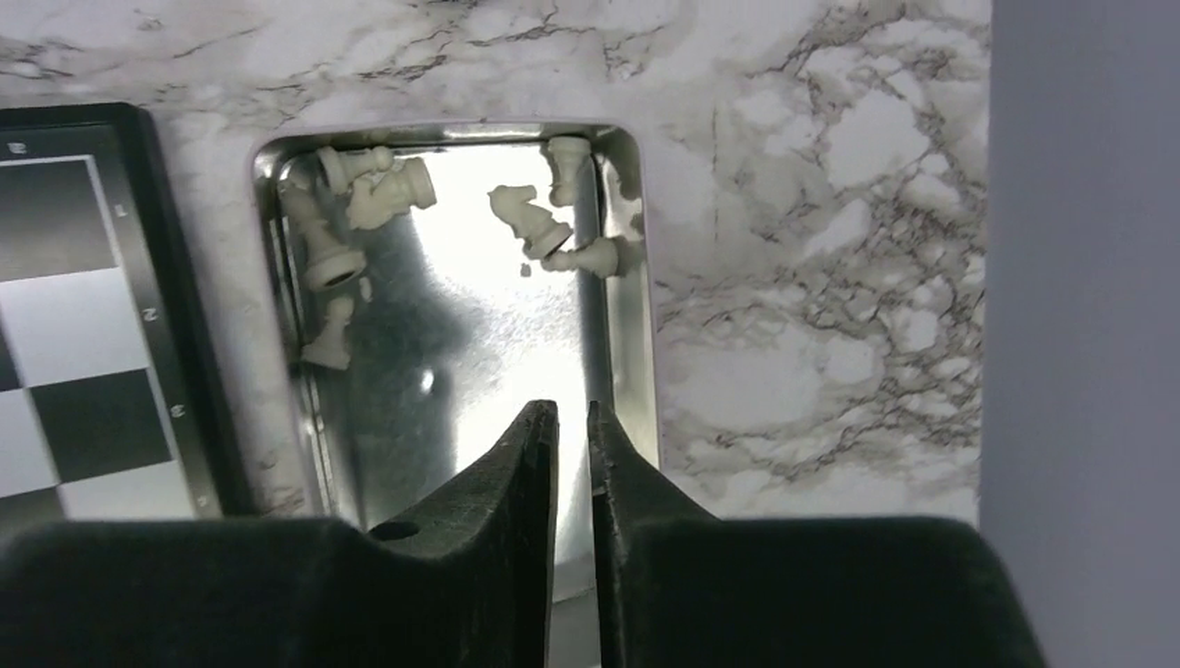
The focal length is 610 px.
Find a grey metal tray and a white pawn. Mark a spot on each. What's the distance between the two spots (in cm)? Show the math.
Grey metal tray: pixel (480, 333), depth ≈ 23.2 cm
White pawn: pixel (326, 351), depth ≈ 20.5 cm
Offset in the image plane ≈ 4.8 cm
Depth offset = 23.2 − 20.5 = 2.7 cm
Straight-line distance = √(offset in the image plane² + depth offset²) = √(4.8² + 2.7²) = 5.5 cm
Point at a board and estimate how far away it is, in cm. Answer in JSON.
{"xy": [116, 430], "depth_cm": 18.8}
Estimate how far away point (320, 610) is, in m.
0.033
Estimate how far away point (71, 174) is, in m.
0.174
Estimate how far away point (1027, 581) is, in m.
0.350
